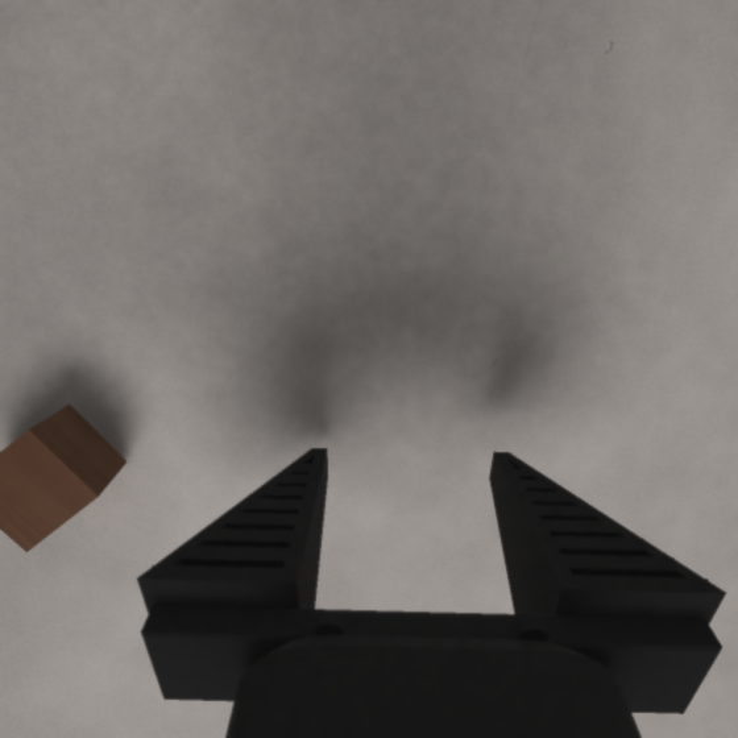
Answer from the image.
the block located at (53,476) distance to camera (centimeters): 12
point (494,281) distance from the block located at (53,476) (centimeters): 13
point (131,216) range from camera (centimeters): 13
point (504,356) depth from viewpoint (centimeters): 15
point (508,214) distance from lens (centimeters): 15
